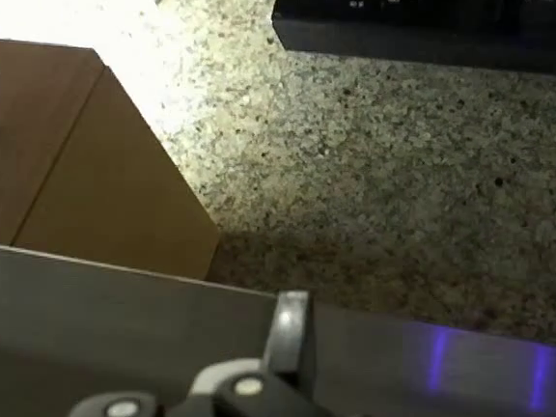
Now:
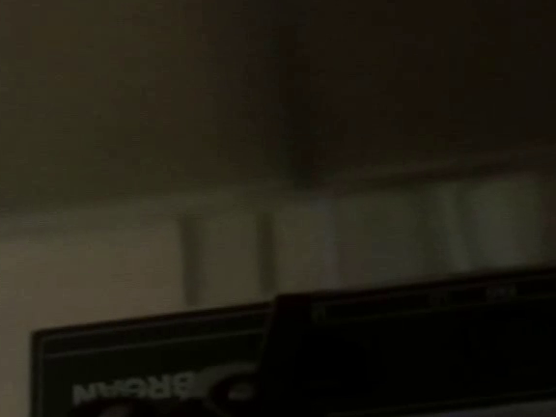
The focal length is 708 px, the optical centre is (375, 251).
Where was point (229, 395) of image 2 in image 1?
on the gripper
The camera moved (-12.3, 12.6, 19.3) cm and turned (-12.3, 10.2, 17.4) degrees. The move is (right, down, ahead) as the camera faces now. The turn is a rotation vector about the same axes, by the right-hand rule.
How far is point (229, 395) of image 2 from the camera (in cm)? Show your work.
Match in image 1: it moves with the camera, so can't triangulate
Estimated depth ≈ 11.2 cm
